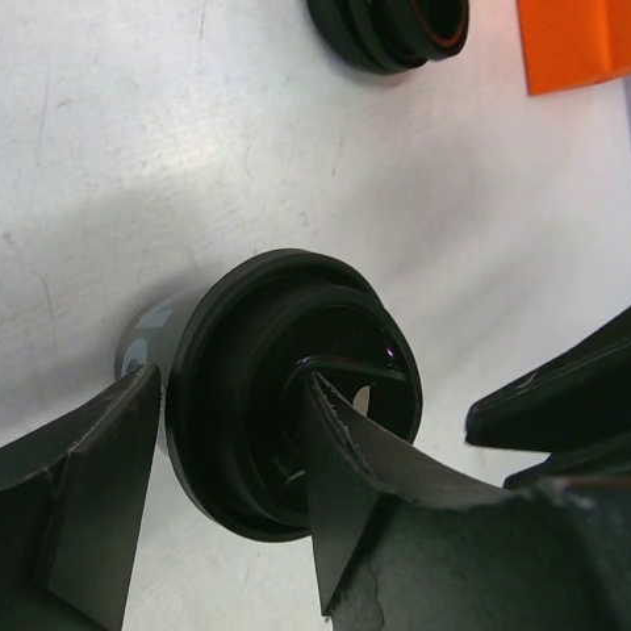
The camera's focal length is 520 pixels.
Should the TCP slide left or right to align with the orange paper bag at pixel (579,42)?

Right.

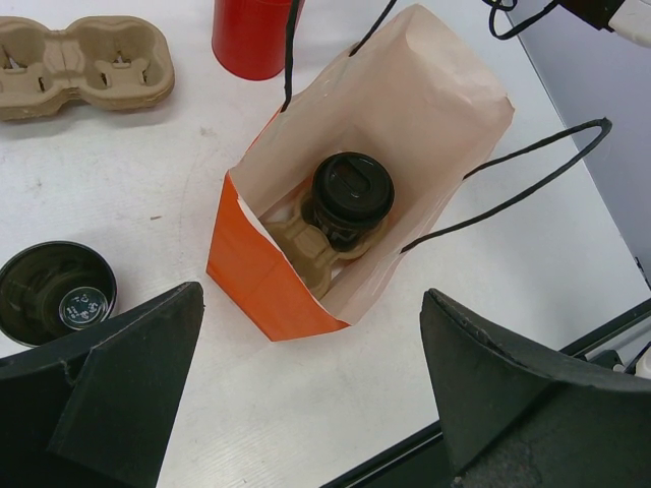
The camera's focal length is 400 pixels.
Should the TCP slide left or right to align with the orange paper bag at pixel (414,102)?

Right.

